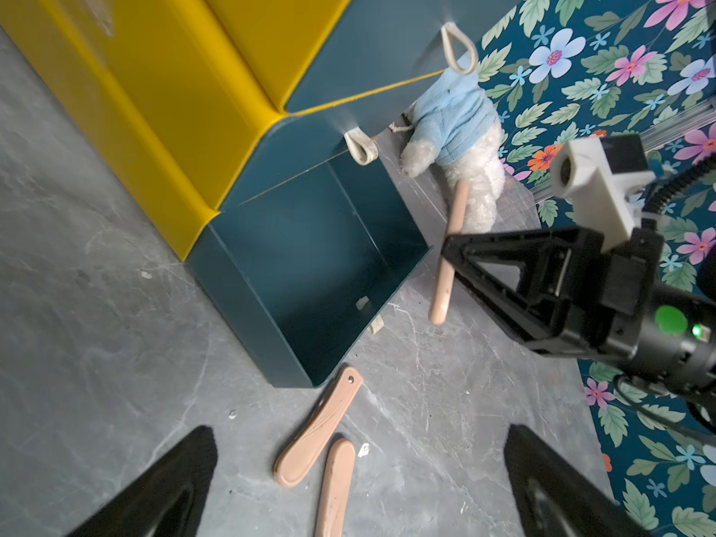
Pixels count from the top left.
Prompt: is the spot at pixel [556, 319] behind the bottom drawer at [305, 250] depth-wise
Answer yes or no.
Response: no

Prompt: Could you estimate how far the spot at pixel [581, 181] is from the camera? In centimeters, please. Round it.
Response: 19 cm

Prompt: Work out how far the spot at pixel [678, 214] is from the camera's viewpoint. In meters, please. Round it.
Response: 0.63 m

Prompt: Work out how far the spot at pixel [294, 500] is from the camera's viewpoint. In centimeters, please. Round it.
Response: 21 cm

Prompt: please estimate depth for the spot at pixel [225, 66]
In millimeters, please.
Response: 103 mm

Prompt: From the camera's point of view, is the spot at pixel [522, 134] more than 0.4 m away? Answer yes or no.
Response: yes

